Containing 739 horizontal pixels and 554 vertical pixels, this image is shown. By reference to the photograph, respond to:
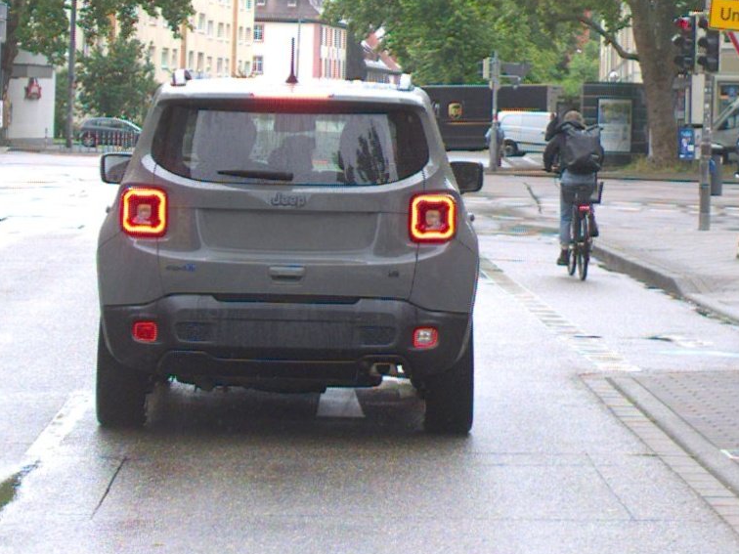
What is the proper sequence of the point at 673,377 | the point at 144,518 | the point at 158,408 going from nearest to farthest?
the point at 144,518 → the point at 158,408 → the point at 673,377

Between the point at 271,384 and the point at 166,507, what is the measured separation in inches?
113

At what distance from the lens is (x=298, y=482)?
1344 centimetres

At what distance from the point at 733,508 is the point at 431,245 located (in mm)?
2606

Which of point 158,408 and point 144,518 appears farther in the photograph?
point 158,408

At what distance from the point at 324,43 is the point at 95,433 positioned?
2022 mm

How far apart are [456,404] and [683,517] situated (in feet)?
9.06

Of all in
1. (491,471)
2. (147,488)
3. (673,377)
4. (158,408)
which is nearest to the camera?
(147,488)

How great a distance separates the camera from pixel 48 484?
1330 centimetres

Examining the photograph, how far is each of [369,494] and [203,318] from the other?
6.86 ft

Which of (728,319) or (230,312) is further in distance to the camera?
(728,319)

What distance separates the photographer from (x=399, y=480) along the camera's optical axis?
45.9ft

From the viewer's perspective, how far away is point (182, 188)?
15.1 m

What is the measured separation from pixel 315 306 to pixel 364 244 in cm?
35

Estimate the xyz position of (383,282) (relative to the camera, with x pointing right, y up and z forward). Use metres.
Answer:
(0.06, -0.03, 15.08)

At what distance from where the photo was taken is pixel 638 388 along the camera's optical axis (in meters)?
18.8

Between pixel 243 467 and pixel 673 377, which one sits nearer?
pixel 243 467

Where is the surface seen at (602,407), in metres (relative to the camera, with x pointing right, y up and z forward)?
(1.20, -0.67, 17.34)

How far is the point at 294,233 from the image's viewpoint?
15133mm

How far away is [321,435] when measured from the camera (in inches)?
602

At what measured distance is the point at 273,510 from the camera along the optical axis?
12.8 meters

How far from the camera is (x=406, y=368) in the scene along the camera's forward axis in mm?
15128

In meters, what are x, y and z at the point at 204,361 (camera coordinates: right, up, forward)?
(-0.73, -0.37, 14.94)
